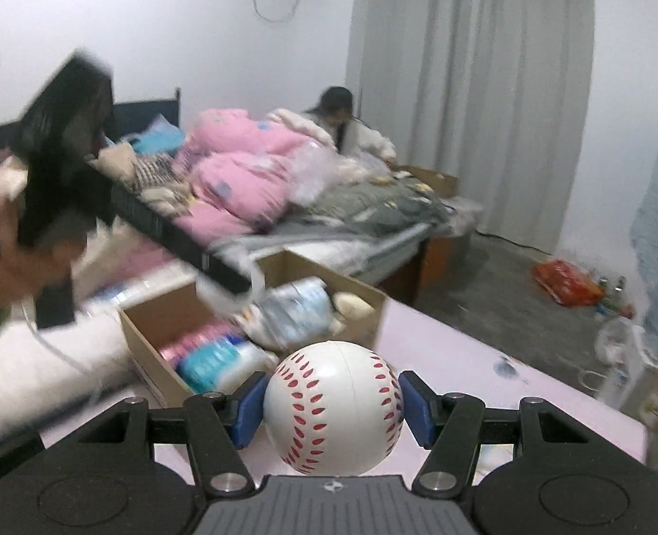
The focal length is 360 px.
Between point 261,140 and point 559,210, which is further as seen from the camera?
point 559,210

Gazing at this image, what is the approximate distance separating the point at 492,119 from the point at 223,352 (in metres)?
2.802

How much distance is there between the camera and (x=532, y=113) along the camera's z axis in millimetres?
2242

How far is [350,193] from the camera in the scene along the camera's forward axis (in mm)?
1008

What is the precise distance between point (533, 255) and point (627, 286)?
84.0 centimetres

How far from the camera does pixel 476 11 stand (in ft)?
7.157

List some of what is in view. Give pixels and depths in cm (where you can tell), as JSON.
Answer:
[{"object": "seated person", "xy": [336, 118]}, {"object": "box", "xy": [154, 319], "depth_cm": 44.7}]

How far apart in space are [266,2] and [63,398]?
3.256 metres

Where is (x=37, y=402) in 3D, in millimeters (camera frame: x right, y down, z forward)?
(-374, 163, 317)

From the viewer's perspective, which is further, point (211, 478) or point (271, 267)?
point (271, 267)

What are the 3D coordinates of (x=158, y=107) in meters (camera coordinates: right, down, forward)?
(-1.186, -1.133, 2.116)

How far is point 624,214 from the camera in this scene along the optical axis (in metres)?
1.823

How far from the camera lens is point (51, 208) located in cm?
16.4

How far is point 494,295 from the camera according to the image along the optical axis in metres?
1.799

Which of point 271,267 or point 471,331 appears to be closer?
point 271,267

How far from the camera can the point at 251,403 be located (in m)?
0.116

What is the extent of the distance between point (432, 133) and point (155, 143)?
2271 mm

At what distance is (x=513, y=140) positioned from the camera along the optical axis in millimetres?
2403
